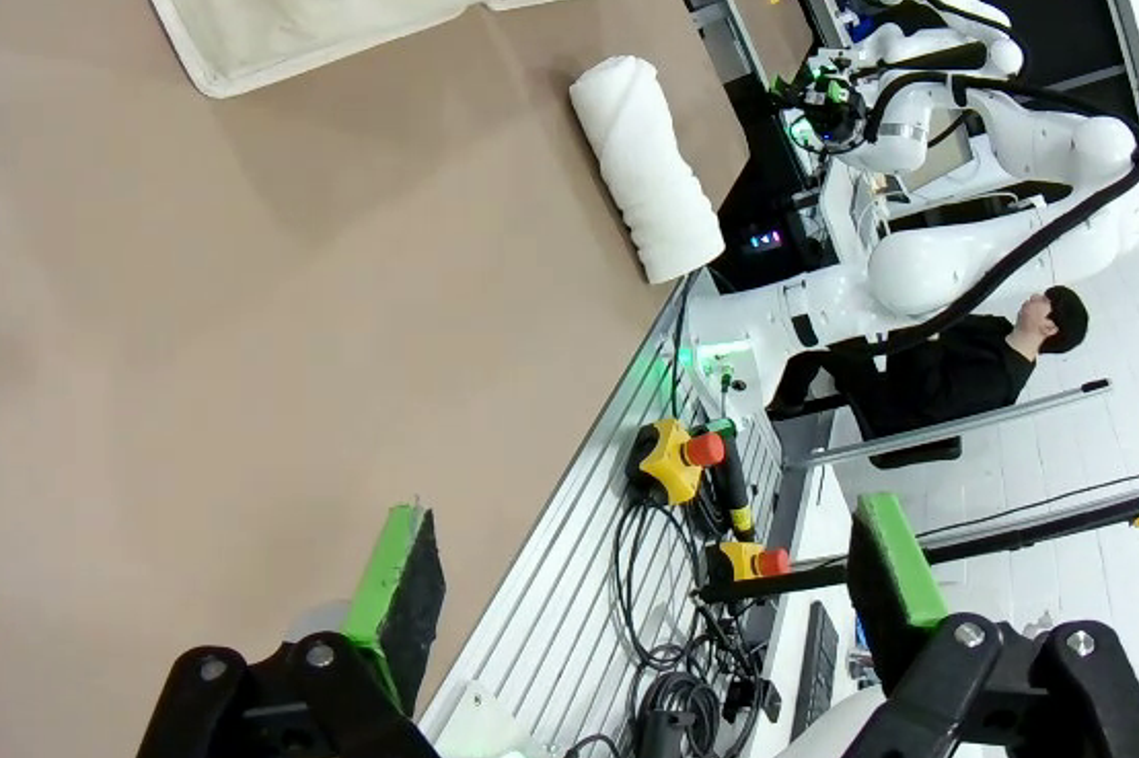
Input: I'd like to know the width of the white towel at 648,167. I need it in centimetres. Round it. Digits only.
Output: 7
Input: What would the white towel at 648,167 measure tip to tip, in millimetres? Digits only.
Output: 207
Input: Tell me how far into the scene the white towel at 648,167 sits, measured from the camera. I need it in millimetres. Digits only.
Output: 657
